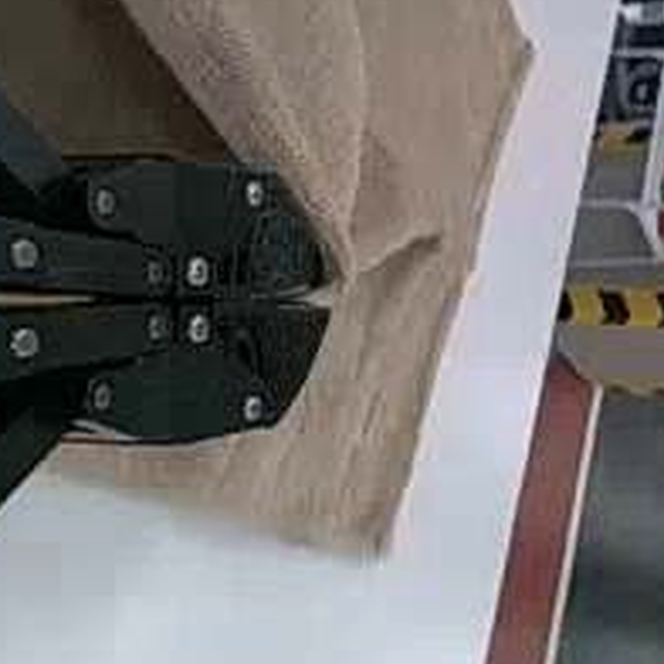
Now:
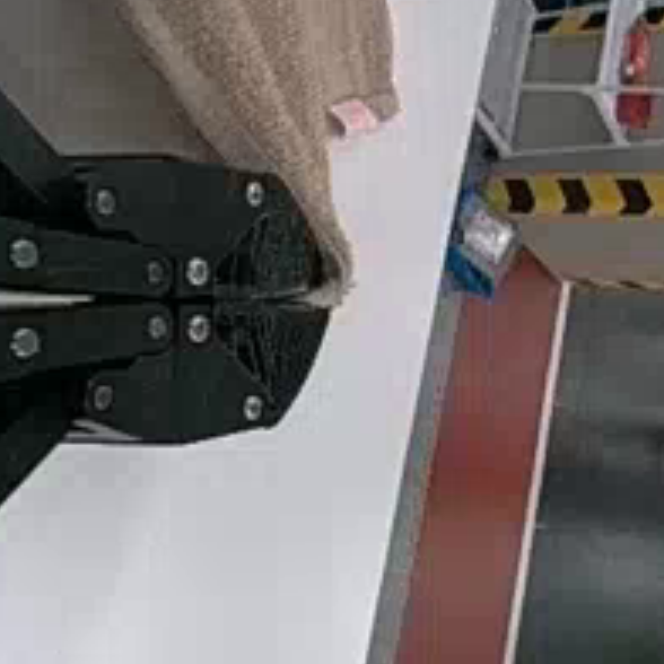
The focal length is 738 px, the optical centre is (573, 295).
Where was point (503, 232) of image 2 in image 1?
hidden
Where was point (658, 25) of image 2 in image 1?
out of view
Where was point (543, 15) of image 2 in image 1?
hidden
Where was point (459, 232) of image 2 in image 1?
hidden
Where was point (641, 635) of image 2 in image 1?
out of view
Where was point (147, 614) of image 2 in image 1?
out of view
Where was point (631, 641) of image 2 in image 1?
out of view
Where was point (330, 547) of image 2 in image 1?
out of view
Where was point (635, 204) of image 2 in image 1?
out of view
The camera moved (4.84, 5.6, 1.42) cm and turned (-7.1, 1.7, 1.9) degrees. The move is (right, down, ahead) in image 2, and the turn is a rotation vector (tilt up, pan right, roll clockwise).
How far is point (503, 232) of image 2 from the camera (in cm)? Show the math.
Same point in image 1: hidden, so can't triangulate
Depth ~ 221.2 cm
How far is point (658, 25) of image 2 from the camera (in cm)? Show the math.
Same point in image 1: out of view, so can't triangulate
Depth ~ 238.0 cm
